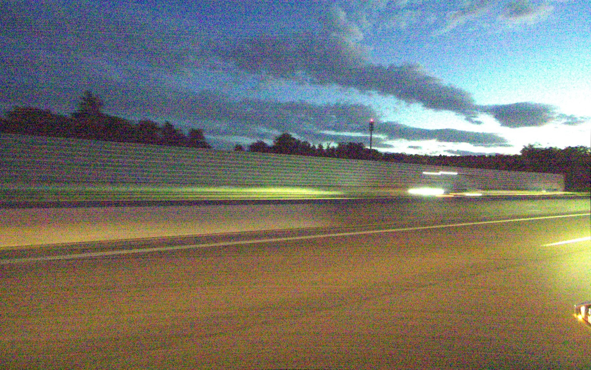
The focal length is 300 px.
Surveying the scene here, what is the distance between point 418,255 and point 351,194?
27845 mm

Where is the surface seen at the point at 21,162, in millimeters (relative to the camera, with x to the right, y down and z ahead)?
(-19339, -1684, 21183)

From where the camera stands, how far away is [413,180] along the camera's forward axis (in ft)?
136

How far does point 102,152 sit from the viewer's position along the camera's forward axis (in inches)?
927

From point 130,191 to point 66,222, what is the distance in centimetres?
1921

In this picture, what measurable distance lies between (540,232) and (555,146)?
8714 centimetres

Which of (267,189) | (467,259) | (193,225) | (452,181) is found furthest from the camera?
(452,181)

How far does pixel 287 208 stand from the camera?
9.88 metres

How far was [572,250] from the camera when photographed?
24.7 feet

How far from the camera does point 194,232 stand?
8291 millimetres

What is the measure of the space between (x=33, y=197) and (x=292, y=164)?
834 inches

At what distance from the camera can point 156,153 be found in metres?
25.4

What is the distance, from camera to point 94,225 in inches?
286

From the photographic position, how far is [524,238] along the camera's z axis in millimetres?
9304

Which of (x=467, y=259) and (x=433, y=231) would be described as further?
(x=433, y=231)

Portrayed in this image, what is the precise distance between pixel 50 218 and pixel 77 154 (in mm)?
19532

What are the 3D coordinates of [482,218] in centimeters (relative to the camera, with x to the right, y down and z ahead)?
(916, 150, 1504)

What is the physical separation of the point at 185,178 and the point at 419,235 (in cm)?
2209

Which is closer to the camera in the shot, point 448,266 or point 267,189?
point 448,266

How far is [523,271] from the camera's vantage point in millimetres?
5612

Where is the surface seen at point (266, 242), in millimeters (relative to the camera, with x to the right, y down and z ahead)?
(-834, 1393, 8004)

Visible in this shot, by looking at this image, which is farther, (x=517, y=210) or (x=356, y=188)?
(x=356, y=188)

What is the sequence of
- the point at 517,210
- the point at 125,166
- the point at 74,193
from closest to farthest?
the point at 517,210
the point at 74,193
the point at 125,166
